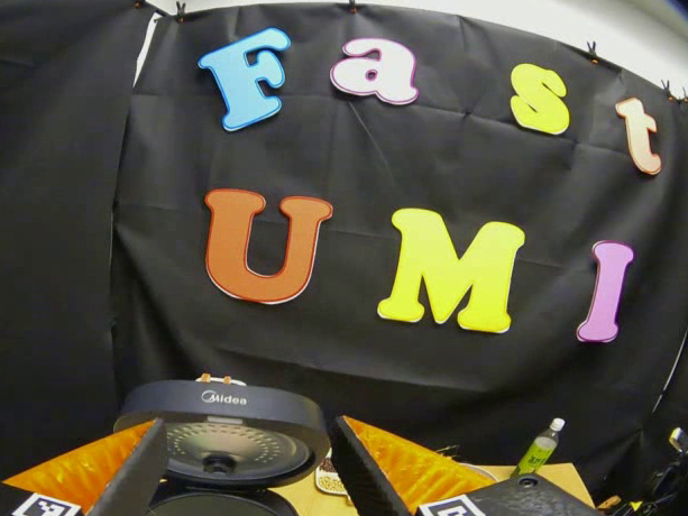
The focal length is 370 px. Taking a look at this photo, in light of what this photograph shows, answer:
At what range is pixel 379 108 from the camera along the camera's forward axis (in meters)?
0.793

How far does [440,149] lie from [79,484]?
2.854ft

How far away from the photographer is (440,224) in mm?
809

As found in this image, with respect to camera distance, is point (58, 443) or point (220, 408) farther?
point (58, 443)

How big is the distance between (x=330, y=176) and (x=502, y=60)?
0.619 metres

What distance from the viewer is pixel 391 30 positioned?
76.6 centimetres

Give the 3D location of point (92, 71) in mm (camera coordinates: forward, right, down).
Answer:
(636, -608, -575)

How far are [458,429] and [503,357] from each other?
232 millimetres

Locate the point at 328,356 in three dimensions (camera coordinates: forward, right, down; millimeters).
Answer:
(821, -31, 263)

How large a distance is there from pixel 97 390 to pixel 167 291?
0.407m

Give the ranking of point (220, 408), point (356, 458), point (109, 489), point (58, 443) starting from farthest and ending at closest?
point (58, 443) > point (220, 408) > point (356, 458) > point (109, 489)

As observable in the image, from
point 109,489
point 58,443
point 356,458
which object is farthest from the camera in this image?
point 58,443

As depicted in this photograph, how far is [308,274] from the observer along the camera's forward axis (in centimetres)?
81.8

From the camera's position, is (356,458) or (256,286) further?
(256,286)

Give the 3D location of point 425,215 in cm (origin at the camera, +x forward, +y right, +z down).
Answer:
(80.7, 19.1, -10.9)

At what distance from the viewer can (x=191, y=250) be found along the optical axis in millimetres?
819

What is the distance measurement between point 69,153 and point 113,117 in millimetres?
170

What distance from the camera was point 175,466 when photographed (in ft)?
1.079

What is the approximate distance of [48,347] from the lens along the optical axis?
0.640 metres

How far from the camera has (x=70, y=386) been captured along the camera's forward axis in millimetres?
686

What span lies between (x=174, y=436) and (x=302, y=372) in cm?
53.4

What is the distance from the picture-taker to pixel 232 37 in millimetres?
779
